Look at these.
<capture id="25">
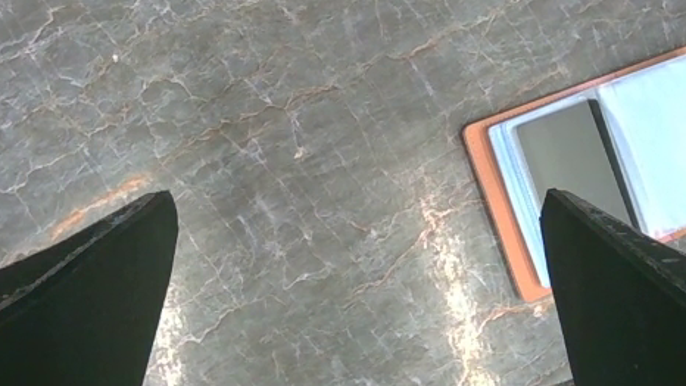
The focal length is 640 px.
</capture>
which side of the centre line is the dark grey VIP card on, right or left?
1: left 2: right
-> 2
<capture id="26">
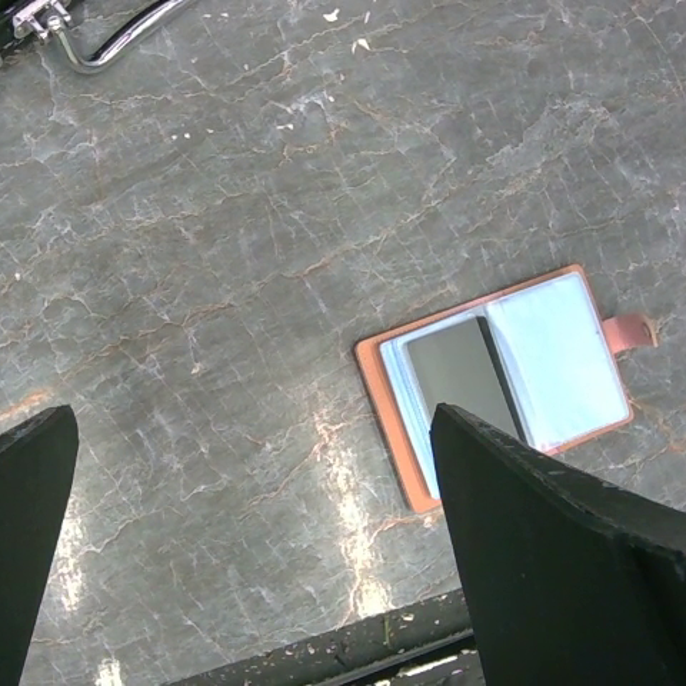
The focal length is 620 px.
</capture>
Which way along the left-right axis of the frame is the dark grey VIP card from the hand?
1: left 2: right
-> 2
